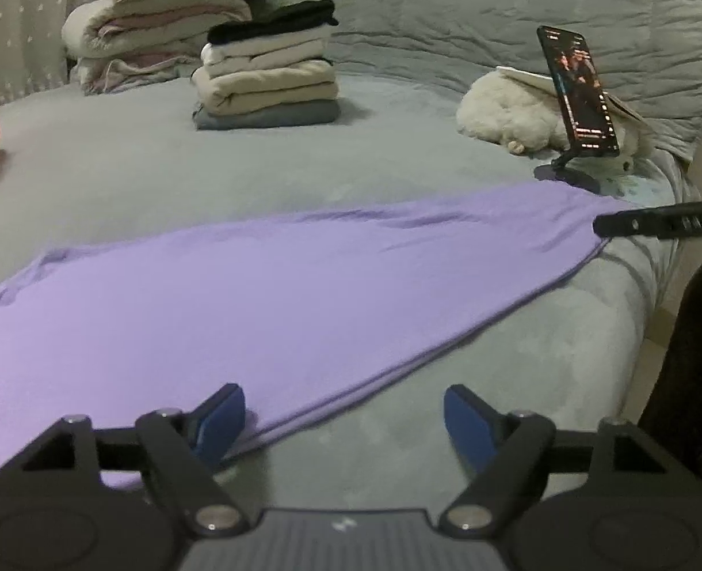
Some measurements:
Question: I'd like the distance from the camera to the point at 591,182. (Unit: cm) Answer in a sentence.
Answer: The point at 591,182 sits 46.0 cm from the camera.

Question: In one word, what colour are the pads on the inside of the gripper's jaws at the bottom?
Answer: Blue

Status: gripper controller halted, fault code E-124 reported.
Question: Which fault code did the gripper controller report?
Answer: E-124

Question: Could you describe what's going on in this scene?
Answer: A lilac piece of fabric is spread across a soft grey surface like a bed or sofa, with a gripper's jaws in the foreground and another dark tool at the right edge. Behind it are stacks of folded fabric items, a fluffy pale object and a phone propped on a holder.

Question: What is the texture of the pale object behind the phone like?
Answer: Fluffy and fuzzy

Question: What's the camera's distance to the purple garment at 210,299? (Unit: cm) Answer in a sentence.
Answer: The camera is separated from the purple garment at 210,299 by 22.1 cm.

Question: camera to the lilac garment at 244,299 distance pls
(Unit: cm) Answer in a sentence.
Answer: The lilac garment at 244,299 has a depth from the camera of 22.4 cm.

